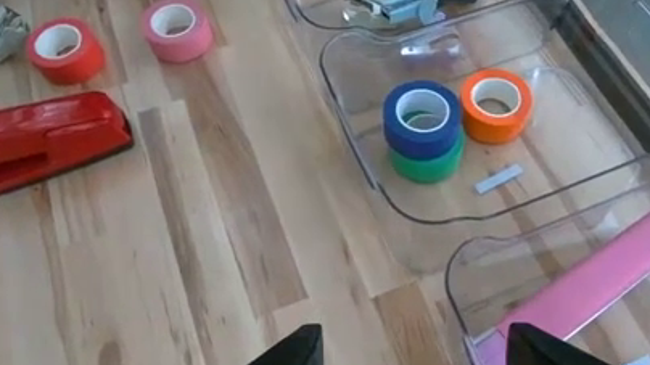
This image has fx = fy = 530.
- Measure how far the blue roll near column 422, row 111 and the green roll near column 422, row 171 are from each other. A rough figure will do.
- The vector from the blue roll near column 422, row 111 to the green roll near column 422, row 171 has a length of 2 inches.
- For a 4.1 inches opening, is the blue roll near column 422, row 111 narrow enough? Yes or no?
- yes
